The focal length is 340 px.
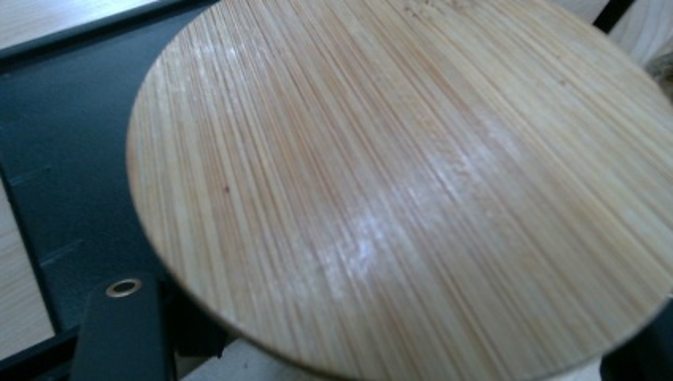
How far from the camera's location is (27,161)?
15.9 cm

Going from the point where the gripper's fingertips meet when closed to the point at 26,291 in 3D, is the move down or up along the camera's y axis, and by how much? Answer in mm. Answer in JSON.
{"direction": "down", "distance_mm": 34}

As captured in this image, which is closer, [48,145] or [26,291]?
[26,291]

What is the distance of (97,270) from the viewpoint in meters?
0.134

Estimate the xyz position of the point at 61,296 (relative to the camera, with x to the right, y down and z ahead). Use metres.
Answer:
(-0.102, 0.040, 0.127)

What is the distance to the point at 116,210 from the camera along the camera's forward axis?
0.150 m

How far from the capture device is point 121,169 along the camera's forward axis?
162 mm

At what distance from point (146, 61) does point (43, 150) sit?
0.074 meters

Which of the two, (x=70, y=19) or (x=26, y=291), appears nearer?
(x=26, y=291)

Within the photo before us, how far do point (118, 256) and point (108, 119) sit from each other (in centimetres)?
8.2

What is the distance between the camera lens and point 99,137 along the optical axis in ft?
0.557

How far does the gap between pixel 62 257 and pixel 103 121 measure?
0.246ft

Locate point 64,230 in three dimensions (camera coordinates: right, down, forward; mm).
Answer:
(-113, 17, 142)

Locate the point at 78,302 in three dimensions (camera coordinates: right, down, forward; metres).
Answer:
(-0.095, 0.042, 0.126)

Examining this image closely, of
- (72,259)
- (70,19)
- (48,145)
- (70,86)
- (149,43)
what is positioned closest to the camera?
(72,259)

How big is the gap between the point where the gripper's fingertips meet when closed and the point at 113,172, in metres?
0.125

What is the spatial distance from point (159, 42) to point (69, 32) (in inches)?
2.00

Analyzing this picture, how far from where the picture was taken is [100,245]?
140mm

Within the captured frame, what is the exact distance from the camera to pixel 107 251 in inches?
5.45

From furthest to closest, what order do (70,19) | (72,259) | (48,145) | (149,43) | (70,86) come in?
(70,19)
(149,43)
(70,86)
(48,145)
(72,259)

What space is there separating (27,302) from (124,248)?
41mm

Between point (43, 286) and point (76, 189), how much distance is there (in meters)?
0.044

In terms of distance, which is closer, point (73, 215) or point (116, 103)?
point (73, 215)

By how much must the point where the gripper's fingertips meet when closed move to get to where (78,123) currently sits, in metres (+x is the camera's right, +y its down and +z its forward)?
(-0.141, -0.041, 0.061)

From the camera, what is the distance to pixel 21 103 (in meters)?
0.177

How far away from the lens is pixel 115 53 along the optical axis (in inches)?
7.97
